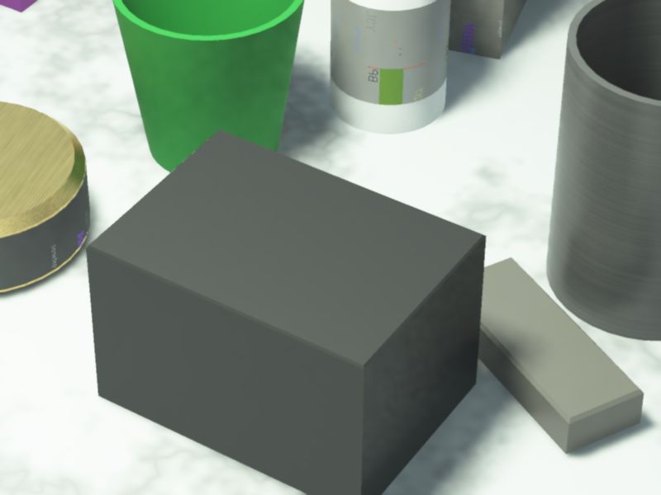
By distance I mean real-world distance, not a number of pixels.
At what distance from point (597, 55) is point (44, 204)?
21.1 centimetres

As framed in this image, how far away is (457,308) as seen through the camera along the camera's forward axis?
75.1 cm

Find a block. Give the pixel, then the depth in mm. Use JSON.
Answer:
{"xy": [551, 362], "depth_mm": 780}

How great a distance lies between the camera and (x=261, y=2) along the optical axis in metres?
0.89

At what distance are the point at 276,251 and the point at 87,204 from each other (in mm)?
132

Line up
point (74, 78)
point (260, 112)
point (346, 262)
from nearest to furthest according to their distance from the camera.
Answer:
point (346, 262)
point (260, 112)
point (74, 78)

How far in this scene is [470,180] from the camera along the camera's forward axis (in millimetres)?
887

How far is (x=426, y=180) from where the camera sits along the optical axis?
88.7 centimetres

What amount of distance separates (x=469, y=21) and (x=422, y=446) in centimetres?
24.0

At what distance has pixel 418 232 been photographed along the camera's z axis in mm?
751

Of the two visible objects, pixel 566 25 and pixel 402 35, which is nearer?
pixel 402 35

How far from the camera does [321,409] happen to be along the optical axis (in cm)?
72.2

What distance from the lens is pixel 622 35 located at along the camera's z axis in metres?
0.81

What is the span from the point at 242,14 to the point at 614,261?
19.8cm

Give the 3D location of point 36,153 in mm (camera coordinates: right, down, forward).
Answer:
(-112, -36, 841)

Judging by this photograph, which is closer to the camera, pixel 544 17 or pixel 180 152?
pixel 180 152

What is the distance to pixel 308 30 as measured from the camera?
0.97 metres

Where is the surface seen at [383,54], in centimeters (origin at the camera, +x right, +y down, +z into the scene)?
(2.1, -7.8, 88.4)
